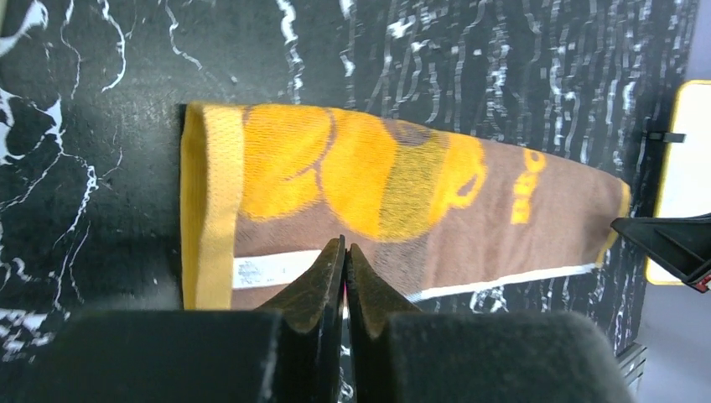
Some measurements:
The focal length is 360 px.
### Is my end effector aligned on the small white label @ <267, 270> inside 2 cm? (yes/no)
No

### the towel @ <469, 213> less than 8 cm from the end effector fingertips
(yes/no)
No

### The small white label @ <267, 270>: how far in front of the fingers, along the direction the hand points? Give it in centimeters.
1.2

